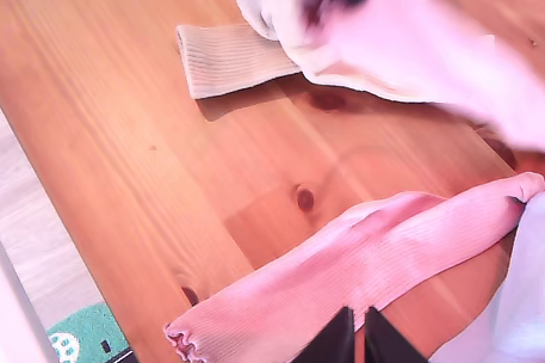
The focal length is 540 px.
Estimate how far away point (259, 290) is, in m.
0.329
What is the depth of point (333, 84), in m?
0.391
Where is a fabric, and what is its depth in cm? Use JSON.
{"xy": [237, 339], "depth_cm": 32.1}
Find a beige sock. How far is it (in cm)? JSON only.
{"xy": [227, 59], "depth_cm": 40.6}
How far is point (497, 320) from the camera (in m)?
0.306
